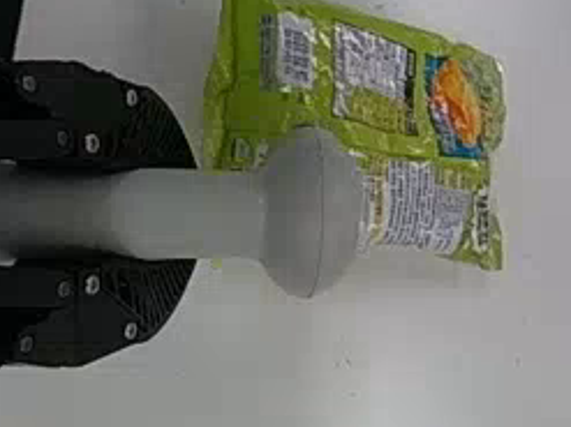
1. Give me the range from the camera to the barcode at (294, 49). Measure in metres. Roughly is fine. Use a full sentence.
The distance between the lens and the barcode at (294, 49) is 0.27 meters.
2. Which is the far one, the spot at (12, 386) or the spot at (505, 287)? Use a full sentence.
Of the spot at (12, 386) and the spot at (505, 287), the one with the larger depth is the spot at (505, 287).
3. How far away from the viewer does the spot at (345, 132) sit (metres)? Roughly is fine. Use a full sentence.
The distance between the lens and the spot at (345, 132) is 0.28 meters.
4. How much distance separates the camera from the spot at (477, 328) (metres)? Roughly is fine. Use a full sentence.
The spot at (477, 328) appears at a camera distance of 0.39 meters.
5. I'd like to know the distance between the spot at (505, 287) and the barcode at (294, 49). Measure in metres. Roughly is fine. Use a full sentence.
The direct distance between the spot at (505, 287) and the barcode at (294, 49) works out to 0.27 meters.
6. Check the photo: how much farther is the spot at (560, 278) than the spot at (174, 395) (metres)? Roughly is fine. Use a full sentence.
Seen from the camera, the spot at (560, 278) lies further off than the spot at (174, 395) by about 0.13 meters.
7. depth from camera for the spot at (537, 328)
Measure in metres. Roughly is fine. Use a full sentence.
The distance between the lens and the spot at (537, 328) is 0.42 meters.
